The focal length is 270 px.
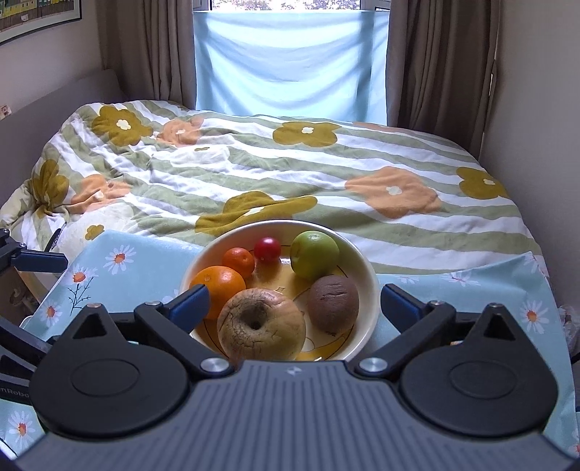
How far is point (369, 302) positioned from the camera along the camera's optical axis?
24.8cm

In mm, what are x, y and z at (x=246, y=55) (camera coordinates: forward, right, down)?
(1302, -261, -945)

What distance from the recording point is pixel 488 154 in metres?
1.05

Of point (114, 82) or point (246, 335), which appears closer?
point (246, 335)

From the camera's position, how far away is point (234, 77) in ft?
4.58

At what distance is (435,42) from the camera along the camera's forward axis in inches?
36.75

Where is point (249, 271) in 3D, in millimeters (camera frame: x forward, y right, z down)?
(285, -46, 52)

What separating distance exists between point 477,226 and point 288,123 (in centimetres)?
85.7

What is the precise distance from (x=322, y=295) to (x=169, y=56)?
1.58m

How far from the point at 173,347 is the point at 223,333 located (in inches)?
5.67

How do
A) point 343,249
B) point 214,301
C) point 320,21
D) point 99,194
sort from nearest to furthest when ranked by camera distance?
1. point 214,301
2. point 343,249
3. point 99,194
4. point 320,21

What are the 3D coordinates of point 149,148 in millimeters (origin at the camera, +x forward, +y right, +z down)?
(1004, -605, -315)

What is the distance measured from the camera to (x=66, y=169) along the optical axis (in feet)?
2.51

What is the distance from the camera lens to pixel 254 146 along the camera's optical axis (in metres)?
0.98

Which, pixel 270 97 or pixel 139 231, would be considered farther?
pixel 270 97

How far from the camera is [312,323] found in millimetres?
239

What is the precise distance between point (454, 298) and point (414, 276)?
6.0cm

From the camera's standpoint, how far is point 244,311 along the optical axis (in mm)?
200

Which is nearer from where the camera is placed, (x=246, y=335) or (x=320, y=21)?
(x=246, y=335)

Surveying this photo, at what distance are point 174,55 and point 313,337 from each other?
1.59 m

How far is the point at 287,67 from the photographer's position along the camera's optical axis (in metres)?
1.32

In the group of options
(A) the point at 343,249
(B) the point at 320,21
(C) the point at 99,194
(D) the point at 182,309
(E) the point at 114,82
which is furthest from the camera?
(E) the point at 114,82

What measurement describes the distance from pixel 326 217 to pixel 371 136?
56.9 cm
